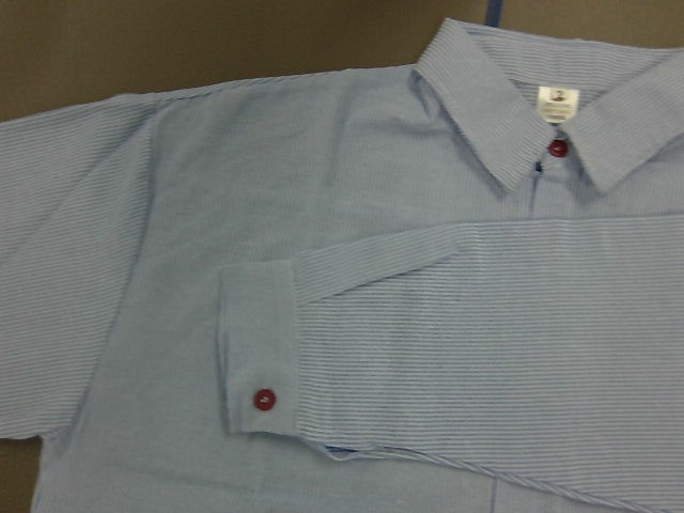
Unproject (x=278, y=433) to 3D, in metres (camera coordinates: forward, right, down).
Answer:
(0.287, -0.038, 0.104)

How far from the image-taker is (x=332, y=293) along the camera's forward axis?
306 millimetres

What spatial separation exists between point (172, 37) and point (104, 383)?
0.235m

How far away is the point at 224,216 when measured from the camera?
31.8 cm

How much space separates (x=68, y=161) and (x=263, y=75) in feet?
0.465

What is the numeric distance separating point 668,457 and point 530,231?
5.88 inches

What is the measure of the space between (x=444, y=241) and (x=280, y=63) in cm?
16.4

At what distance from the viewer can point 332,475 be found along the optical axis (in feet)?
0.926

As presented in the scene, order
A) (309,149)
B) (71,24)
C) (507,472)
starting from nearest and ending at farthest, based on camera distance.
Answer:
(507,472)
(309,149)
(71,24)

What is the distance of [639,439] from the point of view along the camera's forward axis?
0.924 feet

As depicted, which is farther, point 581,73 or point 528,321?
point 581,73

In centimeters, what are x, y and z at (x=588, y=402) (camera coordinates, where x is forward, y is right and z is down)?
(28.7, 14.2, 8.6)

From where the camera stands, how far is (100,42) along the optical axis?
13.62 inches

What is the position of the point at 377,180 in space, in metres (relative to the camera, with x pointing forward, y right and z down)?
(0.320, 0.022, -0.049)

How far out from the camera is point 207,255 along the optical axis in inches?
12.35

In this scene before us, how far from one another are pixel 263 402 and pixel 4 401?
161mm

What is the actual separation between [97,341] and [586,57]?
367mm

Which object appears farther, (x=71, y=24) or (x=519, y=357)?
(x=71, y=24)

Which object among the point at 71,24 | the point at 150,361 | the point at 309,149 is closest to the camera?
the point at 150,361

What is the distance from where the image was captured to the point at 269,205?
12.54 inches

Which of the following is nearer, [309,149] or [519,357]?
[519,357]

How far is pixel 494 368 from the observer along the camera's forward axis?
29.4 cm

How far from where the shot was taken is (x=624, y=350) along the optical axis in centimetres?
29.2
